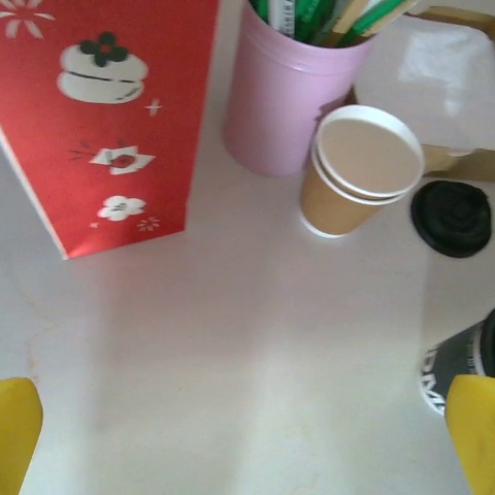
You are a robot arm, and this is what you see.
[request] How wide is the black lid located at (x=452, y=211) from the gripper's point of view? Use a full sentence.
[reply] Width-wise, the black lid located at (x=452, y=211) comes in at 7.9 cm.
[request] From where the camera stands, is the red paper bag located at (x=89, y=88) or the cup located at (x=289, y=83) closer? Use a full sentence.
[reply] Weighing the red paper bag located at (x=89, y=88) against the cup located at (x=289, y=83) for camera distance, the nearer is the red paper bag.
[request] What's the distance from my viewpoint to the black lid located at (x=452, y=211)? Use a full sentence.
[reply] From where the picture was taken, the black lid located at (x=452, y=211) is about 41.1 cm away.
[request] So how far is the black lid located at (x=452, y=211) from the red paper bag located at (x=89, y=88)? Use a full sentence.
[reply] From the black lid located at (x=452, y=211) to the red paper bag located at (x=89, y=88) it is 36.6 cm.
